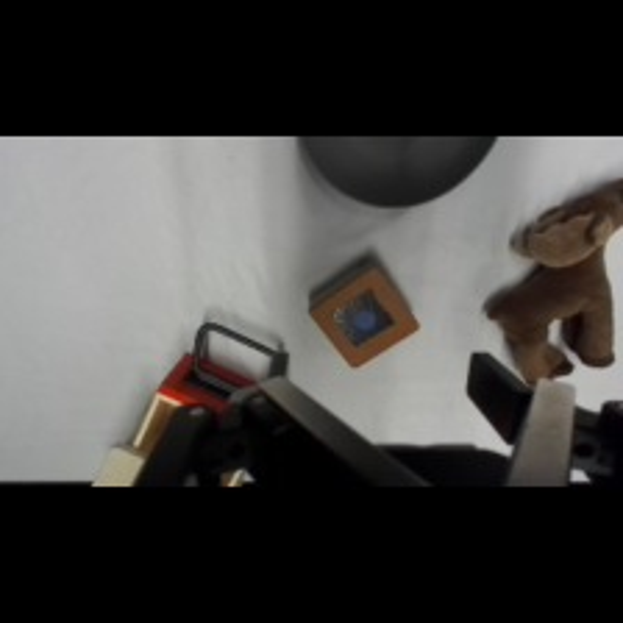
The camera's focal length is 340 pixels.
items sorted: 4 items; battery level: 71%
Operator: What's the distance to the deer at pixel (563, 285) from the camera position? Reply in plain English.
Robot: The depth is 331 millimeters.
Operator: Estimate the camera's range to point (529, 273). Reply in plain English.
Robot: Roughly 369 millimeters from the viewpoint.
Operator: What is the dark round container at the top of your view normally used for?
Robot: Holding food or other items
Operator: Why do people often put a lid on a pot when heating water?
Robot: A lid keeps the heat in, so the water boils sooner.
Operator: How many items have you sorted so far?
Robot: 4 items
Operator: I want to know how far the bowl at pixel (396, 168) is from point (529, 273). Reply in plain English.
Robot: 190 millimeters
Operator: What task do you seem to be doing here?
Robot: I seem to be reaching over a white surface to pick up or move one of the objects on it.
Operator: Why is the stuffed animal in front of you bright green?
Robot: It isn't green; it's brown.
